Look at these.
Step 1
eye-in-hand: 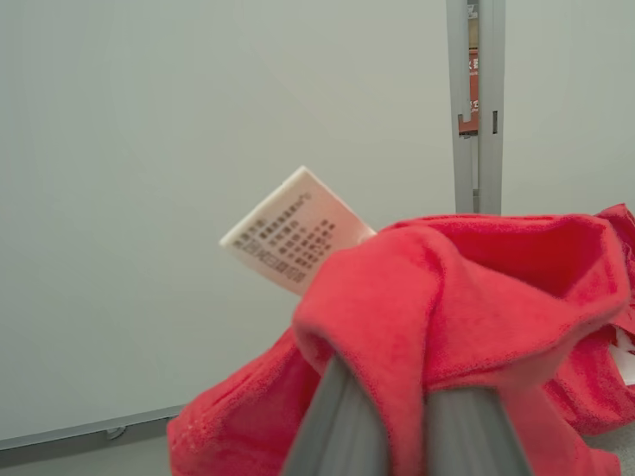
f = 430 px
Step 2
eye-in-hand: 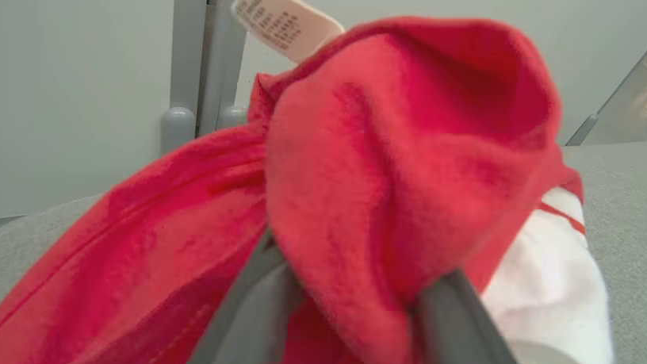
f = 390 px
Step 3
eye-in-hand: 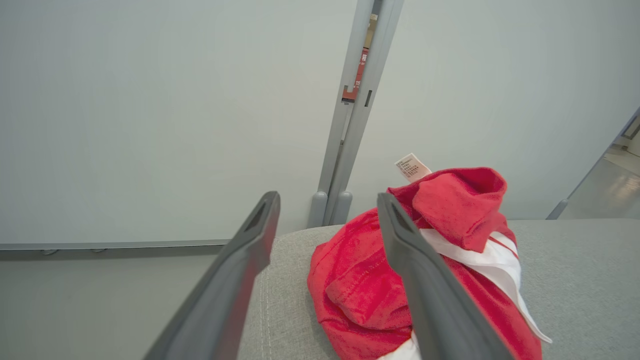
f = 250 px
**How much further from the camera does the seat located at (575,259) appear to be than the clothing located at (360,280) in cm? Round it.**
~17 cm.

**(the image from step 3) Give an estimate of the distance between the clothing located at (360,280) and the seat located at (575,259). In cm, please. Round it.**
~41 cm.

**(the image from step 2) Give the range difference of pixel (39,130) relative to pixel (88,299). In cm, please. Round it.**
~30 cm.

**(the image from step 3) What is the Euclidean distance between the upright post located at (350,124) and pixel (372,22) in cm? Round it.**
~20 cm.

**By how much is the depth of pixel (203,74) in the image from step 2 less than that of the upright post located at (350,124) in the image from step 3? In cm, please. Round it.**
9 cm.

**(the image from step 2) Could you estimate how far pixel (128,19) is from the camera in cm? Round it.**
~38 cm.

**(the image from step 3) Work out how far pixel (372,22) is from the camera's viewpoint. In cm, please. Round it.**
~46 cm.

